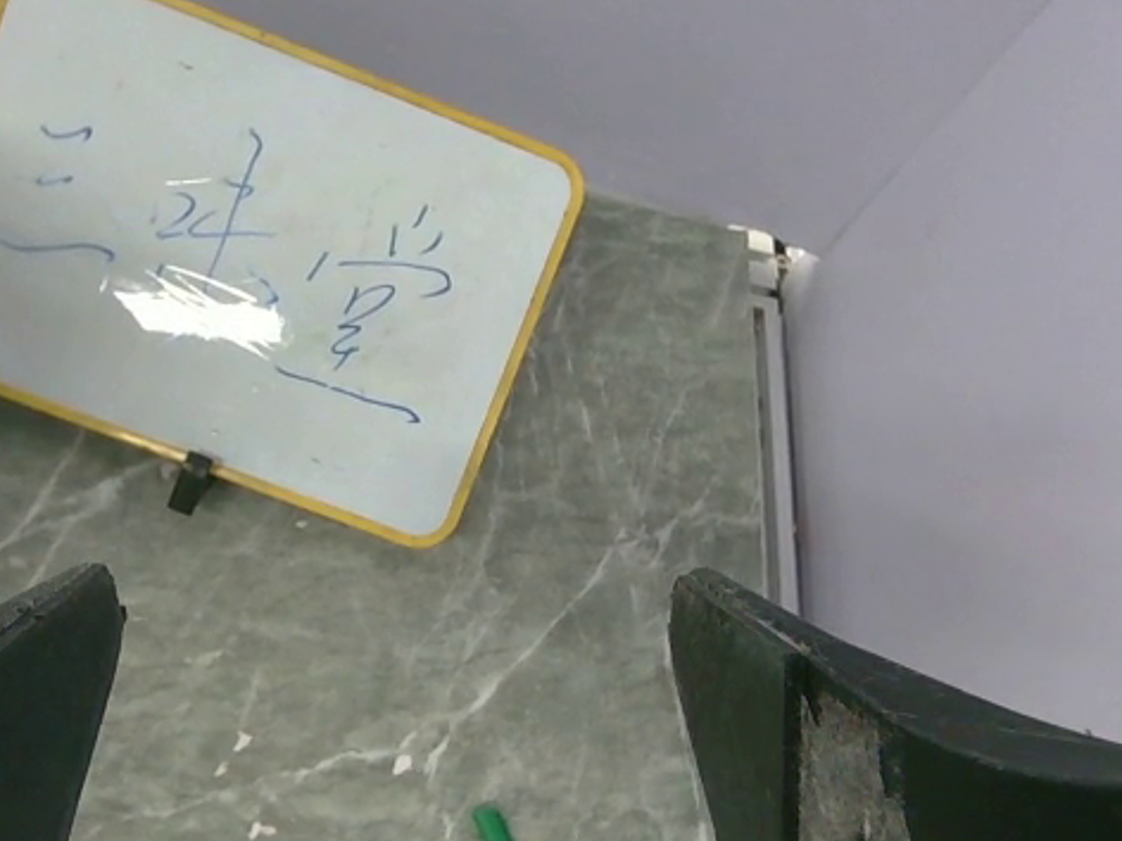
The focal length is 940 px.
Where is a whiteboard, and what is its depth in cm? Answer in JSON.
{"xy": [207, 241], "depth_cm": 46.0}
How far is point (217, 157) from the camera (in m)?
0.456
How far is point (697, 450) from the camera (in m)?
0.563
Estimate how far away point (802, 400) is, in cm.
62.5
